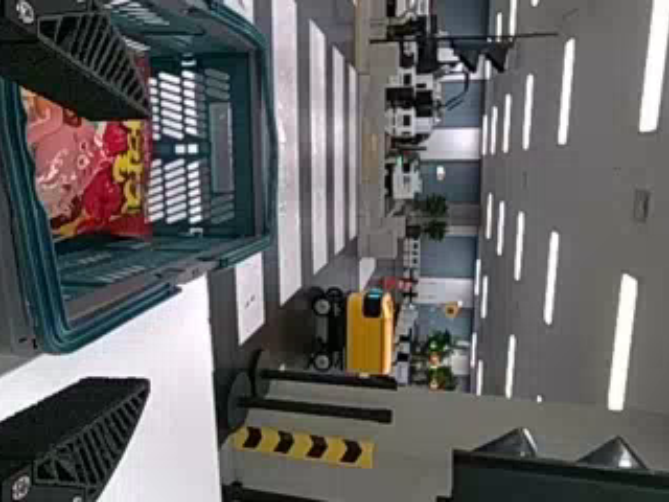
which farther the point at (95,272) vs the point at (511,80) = the point at (511,80)
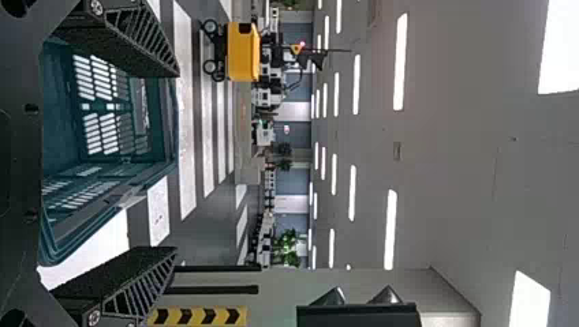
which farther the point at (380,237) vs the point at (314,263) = the point at (314,263)
